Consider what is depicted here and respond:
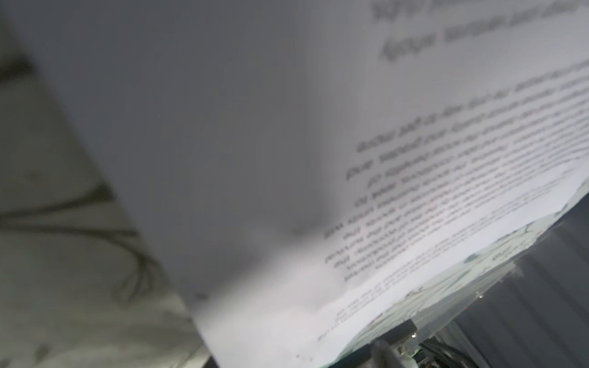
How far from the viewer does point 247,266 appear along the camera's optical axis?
0.212 feet

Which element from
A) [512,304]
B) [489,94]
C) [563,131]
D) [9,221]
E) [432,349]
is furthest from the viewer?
[432,349]

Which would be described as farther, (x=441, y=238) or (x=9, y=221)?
(x=441, y=238)

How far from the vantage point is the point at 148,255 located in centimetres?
5.1

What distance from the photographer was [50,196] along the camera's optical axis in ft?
0.120

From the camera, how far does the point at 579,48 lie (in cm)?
6.2

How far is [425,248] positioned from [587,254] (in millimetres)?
332

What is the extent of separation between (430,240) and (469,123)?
6.1 cm

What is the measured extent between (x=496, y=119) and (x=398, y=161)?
0.086 ft

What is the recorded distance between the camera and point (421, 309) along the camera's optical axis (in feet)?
0.805

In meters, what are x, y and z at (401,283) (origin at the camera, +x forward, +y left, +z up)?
(0.139, -0.050, -0.044)

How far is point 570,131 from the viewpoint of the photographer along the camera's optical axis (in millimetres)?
99

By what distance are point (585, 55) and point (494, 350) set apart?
54.0cm

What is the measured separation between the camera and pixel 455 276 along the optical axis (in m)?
0.212

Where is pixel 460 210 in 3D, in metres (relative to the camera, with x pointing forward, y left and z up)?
(0.104, -0.058, -0.009)

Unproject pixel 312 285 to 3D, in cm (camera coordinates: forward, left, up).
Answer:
(8.9, -0.5, -2.8)

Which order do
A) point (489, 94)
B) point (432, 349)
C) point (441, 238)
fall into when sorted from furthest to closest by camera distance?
point (432, 349)
point (441, 238)
point (489, 94)

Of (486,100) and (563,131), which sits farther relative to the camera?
(563,131)

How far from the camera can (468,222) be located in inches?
4.74

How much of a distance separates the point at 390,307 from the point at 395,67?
15.5 cm

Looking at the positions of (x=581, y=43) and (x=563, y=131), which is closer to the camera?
(x=581, y=43)

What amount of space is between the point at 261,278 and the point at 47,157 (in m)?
0.048

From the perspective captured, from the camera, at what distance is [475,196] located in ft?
0.327
